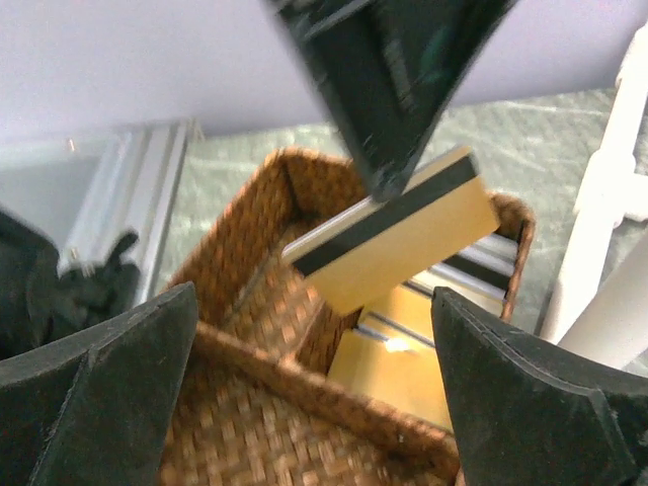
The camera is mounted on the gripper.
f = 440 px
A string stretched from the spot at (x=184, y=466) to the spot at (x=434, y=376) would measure 166 mm.
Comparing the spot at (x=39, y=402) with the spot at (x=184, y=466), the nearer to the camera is the spot at (x=39, y=402).
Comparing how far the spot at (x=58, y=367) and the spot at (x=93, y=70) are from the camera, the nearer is the spot at (x=58, y=367).
